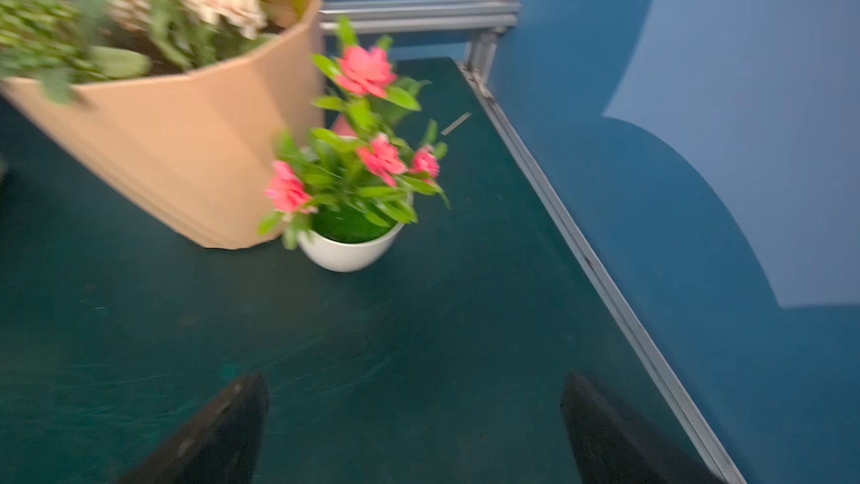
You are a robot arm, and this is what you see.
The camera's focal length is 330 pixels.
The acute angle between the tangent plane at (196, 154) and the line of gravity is 9 degrees.
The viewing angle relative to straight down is 35 degrees.
